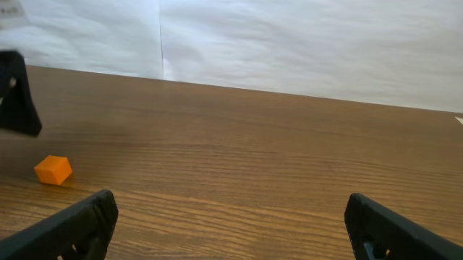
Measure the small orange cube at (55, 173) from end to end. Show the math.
Actual span ~ 4.3 cm
Opposite edges: (47, 156), (61, 184)
Span in the image = sqrt((61 - 47)**2 + (184 - 156)**2) = 31 px
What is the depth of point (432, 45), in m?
0.53
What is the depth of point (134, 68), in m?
0.64
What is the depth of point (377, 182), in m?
0.37
